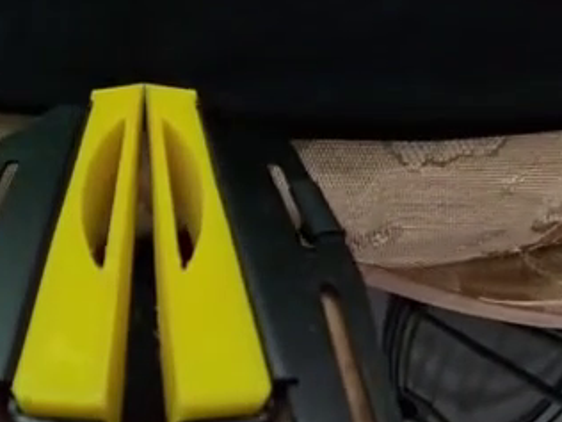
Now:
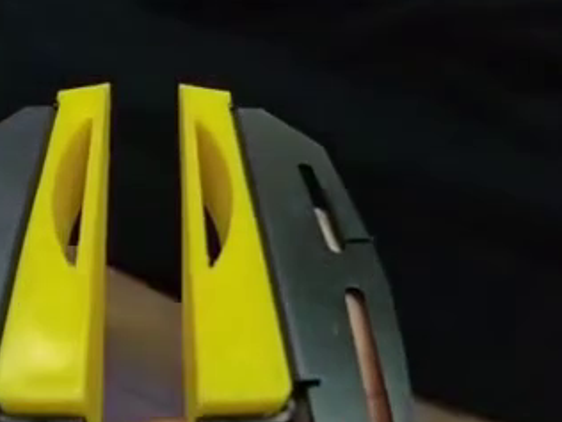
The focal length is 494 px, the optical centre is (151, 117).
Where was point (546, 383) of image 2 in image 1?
[106, 46]
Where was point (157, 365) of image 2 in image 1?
out of view
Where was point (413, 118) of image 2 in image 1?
out of view
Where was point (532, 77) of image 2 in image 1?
out of view
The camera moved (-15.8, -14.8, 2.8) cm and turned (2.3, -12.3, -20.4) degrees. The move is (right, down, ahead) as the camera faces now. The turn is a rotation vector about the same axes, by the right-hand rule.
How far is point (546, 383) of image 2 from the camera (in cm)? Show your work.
Match in image 1: (106, 46)
Lens distortion: too large to triangulate
Depth by eye ≈ 17.4 cm
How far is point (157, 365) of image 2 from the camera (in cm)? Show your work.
Match in image 1: out of view, so can't triangulate
Depth by eye ≈ 26.2 cm
